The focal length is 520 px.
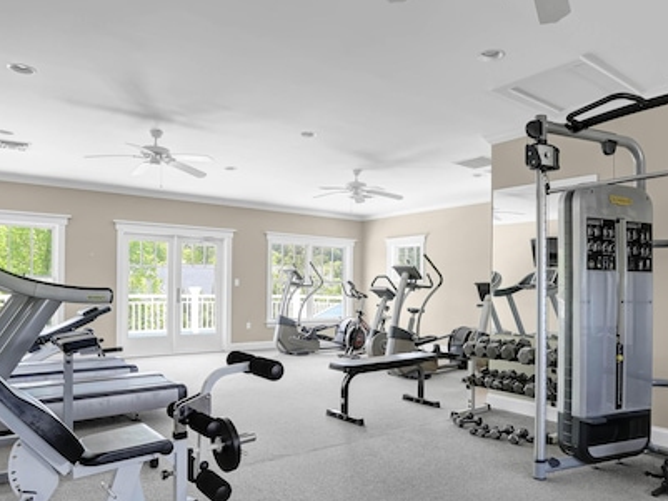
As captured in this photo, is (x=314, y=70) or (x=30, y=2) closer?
(x=30, y=2)

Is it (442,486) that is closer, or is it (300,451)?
(442,486)

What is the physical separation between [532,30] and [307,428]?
3.12 m

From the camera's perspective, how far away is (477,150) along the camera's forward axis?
18.1 ft

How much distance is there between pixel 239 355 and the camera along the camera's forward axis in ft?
6.91

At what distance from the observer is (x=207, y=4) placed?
111 inches

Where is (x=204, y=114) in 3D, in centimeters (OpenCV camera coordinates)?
(-110, -115, 454)

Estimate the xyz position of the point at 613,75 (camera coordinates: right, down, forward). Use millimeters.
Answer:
(1936, -1198, 3576)

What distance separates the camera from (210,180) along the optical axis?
285 inches

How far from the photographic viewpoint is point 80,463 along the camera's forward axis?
1804 mm

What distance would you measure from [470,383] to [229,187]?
4785mm

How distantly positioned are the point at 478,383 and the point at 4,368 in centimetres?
332

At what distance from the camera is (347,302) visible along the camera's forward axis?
1026 centimetres

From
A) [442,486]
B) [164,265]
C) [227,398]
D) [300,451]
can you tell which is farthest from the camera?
[164,265]

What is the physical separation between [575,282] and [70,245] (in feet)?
21.9

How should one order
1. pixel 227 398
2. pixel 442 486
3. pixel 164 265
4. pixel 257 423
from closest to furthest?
pixel 442 486 < pixel 257 423 < pixel 227 398 < pixel 164 265

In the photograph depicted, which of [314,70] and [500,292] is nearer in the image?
[314,70]

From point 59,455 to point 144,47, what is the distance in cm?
251

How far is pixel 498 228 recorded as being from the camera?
507 centimetres

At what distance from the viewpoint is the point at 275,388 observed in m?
5.49

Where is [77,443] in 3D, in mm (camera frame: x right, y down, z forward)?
(-899, 683, 1811)

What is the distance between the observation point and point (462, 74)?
11.9ft

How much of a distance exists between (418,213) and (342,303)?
242cm
